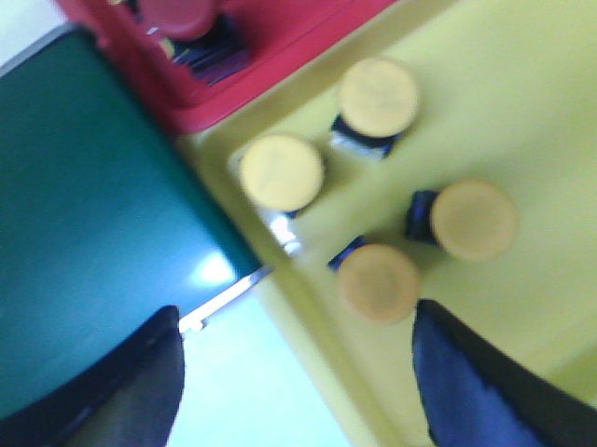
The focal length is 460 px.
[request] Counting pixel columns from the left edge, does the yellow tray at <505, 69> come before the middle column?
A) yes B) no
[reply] B
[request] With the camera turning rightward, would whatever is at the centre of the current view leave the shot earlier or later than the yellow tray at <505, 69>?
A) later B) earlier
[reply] B
